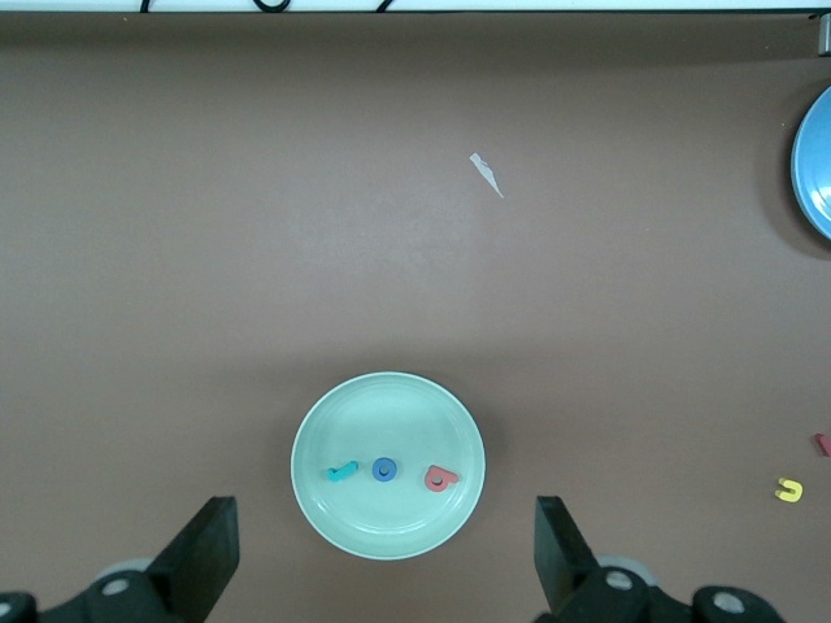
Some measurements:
More than 0.28 m wide: is that true of the green plate at x=396, y=415? Return a boolean.
Answer: False
